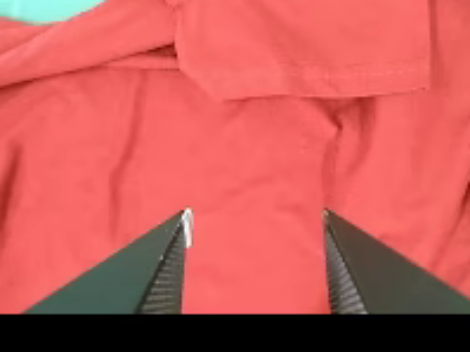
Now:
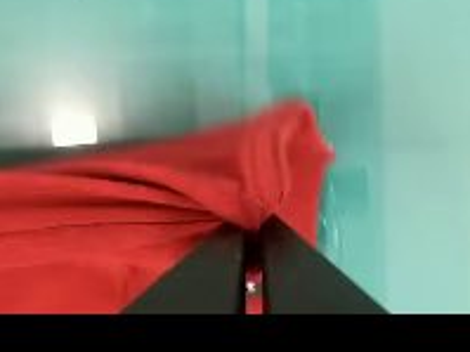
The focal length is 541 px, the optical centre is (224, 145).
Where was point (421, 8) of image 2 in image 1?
out of view
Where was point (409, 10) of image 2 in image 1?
out of view
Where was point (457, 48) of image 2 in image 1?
out of view
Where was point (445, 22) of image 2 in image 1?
out of view
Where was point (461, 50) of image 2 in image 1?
out of view
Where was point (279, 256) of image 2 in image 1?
on the gripper
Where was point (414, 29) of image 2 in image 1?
out of view
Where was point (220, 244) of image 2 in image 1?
on the gripper
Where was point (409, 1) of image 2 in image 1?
out of view
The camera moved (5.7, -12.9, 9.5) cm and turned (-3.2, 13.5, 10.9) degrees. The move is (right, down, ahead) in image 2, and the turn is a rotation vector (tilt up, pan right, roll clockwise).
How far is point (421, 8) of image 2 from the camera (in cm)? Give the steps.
In image 1: out of view, so can't triangulate
Depth: about 31.1 cm
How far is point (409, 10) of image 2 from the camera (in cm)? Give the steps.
In image 1: out of view, so can't triangulate
Depth: about 31.1 cm
